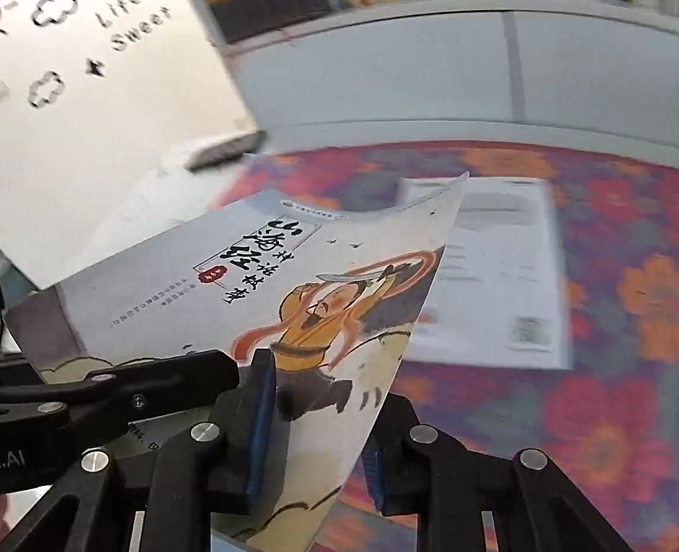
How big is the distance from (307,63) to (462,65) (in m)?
0.246

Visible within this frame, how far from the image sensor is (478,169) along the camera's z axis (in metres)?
0.396

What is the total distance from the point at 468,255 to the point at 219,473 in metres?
0.298

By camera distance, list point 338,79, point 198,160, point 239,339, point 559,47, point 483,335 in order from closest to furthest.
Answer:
point 239,339, point 483,335, point 559,47, point 338,79, point 198,160

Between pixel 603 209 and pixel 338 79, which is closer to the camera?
pixel 603 209

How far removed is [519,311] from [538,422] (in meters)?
0.092

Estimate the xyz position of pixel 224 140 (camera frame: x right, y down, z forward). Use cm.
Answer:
(-23.5, -28.1, 69.8)

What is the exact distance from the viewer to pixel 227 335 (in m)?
0.131

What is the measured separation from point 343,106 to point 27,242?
1.415m

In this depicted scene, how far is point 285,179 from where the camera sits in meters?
0.495

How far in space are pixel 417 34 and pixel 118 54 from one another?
156.0 cm

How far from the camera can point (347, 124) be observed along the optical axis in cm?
57.0

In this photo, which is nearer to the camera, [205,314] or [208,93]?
[205,314]

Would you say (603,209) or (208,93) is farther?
(208,93)

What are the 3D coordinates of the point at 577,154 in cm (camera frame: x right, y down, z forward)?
(29.8, -14.6, 36.8)

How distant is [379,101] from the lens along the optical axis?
0.533 m

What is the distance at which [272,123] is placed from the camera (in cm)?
65.3

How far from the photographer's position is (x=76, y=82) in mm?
1113

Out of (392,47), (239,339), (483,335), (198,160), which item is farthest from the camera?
(198,160)

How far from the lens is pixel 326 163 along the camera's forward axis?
495 millimetres

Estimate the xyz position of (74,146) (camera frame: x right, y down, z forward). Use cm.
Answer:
(-111.8, -55.5, 119.3)

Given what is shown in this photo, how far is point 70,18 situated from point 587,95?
183.1 cm

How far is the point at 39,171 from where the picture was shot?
1.082 m
